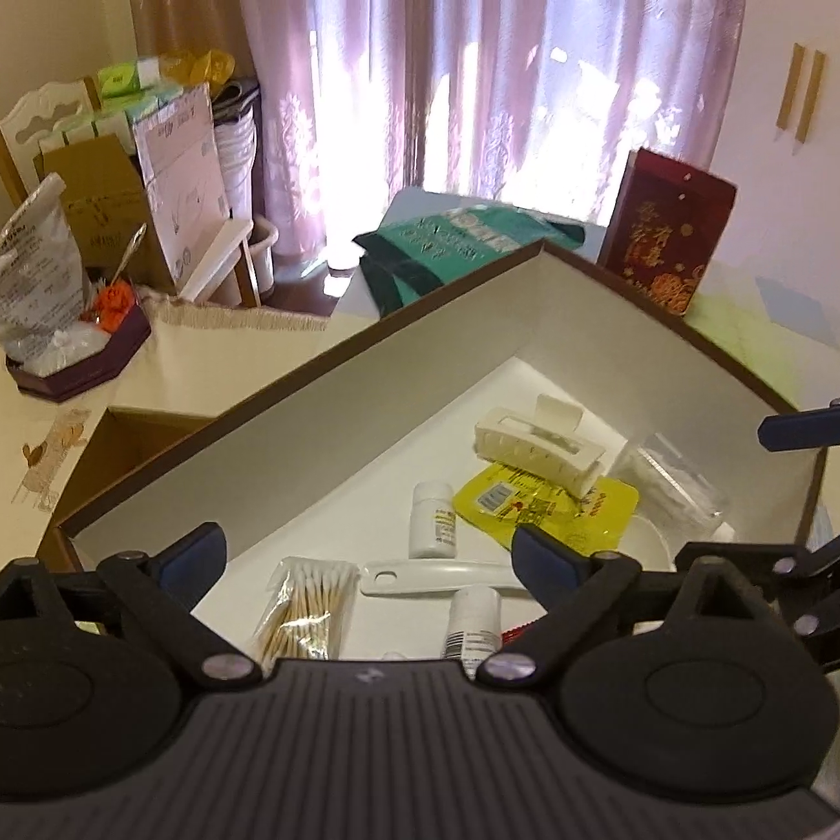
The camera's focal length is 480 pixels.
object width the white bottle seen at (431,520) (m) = 0.028
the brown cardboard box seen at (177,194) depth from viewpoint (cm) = 91.6
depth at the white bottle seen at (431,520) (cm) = 27.9
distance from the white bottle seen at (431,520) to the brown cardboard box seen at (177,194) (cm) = 94.9
